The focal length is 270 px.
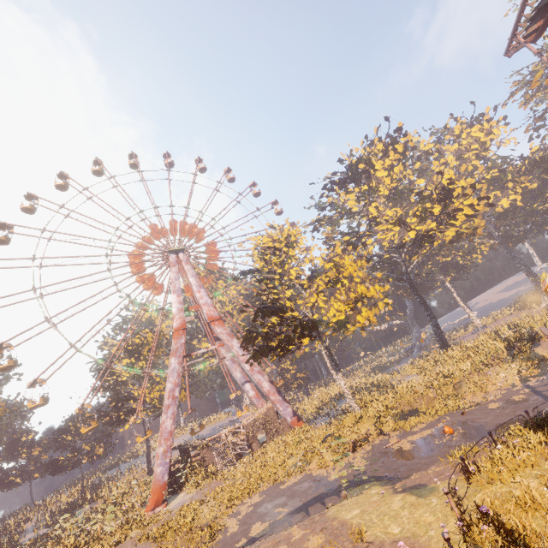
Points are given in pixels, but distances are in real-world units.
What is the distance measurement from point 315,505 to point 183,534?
7.75 metres

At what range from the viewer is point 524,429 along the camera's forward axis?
33.3 feet

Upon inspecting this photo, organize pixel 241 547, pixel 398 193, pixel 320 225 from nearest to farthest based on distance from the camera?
pixel 241 547
pixel 398 193
pixel 320 225

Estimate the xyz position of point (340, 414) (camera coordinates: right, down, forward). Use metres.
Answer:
(7.35, 15.59, 30.33)

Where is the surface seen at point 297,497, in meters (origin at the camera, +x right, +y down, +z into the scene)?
(1.34, 12.69, 15.59)

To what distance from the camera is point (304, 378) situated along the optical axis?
174 feet

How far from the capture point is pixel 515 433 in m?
10.6

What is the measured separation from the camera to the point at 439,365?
29.8 meters

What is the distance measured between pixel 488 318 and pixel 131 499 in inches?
2499

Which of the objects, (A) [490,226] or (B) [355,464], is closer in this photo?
(B) [355,464]

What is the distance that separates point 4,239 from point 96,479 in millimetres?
43048

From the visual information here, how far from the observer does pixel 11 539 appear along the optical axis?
101 ft

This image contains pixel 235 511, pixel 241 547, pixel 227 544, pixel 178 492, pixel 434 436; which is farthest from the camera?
pixel 178 492

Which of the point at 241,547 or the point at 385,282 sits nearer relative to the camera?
the point at 241,547

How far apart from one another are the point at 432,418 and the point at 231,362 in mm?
25723

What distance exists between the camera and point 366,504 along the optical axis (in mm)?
11125

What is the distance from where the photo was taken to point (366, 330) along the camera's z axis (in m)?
69.8

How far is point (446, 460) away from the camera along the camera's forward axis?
12.4 metres

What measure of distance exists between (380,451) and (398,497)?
7355 mm

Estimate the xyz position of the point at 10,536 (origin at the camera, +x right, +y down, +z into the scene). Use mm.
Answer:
(-33092, 32985, 34438)

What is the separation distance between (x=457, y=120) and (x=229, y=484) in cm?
6618

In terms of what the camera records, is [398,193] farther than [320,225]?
No

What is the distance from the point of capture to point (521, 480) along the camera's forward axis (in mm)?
7535
